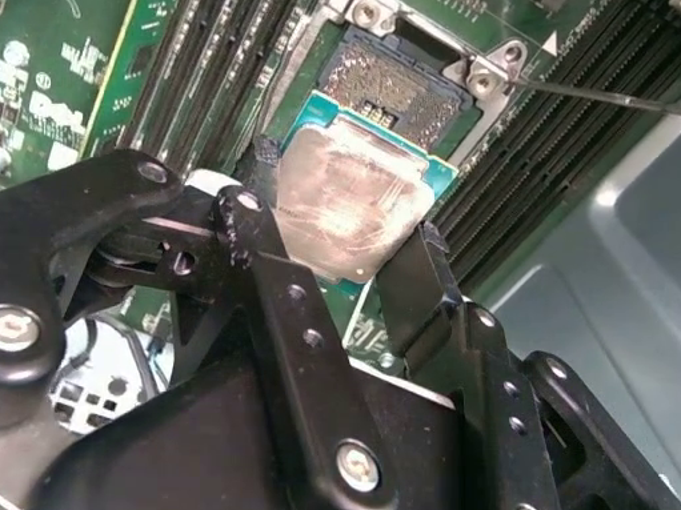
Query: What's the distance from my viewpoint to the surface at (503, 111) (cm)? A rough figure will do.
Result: That's 19 cm.
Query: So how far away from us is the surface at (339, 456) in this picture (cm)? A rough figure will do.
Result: Close to 6 cm.
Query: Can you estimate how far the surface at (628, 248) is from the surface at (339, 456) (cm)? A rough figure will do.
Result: My estimate is 17 cm.
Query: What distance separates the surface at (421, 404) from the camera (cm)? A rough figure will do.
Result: Somewhere near 9 cm.
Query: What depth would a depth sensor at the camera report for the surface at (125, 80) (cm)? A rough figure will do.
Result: It's roughly 16 cm from the lens.
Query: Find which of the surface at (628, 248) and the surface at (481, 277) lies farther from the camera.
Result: I'd go with the surface at (481, 277).
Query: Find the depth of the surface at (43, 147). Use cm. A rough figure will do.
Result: Around 19 cm.
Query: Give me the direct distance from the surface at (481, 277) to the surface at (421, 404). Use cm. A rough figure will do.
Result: 15 cm
